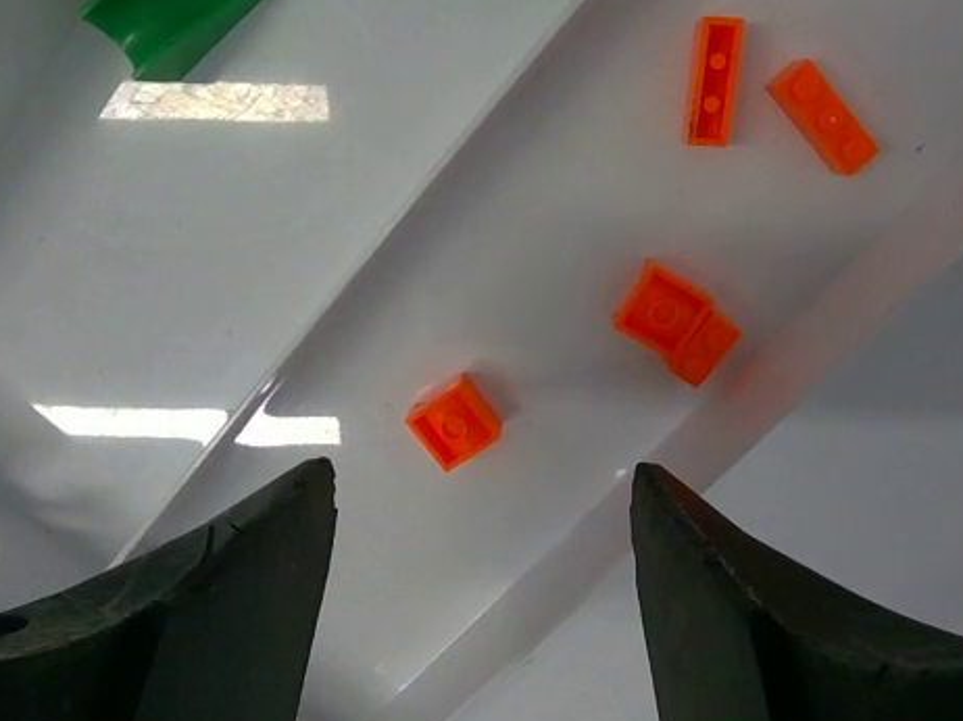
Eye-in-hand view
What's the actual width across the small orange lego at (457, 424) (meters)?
It's about 0.017 meters across.
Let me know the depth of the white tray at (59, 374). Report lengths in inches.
7.7 inches.
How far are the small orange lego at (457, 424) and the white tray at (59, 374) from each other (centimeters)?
It's about 9.7 centimeters.
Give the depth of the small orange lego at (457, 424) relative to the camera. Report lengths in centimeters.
18.7 centimeters, roughly.
